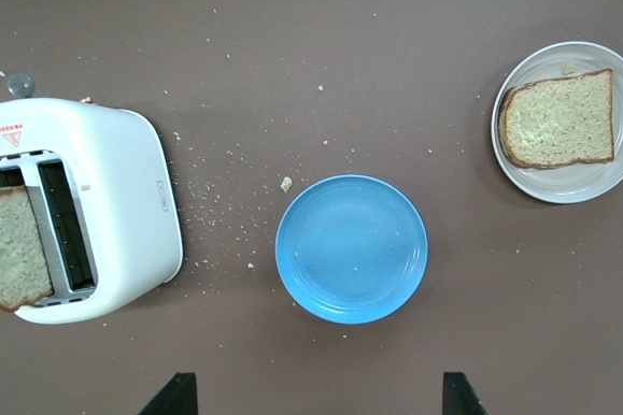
**In this view, are the fingertips located to the left of the toaster near (89, 165)?**
No

**Which way along the image's horizontal axis does the toaster near (89, 165) need to go to meet the blue plate near (352, 241)? Reply with left or right.**
right

**To land on the toaster near (89, 165), should the blue plate near (352, 241) move up or down on screen?**
up

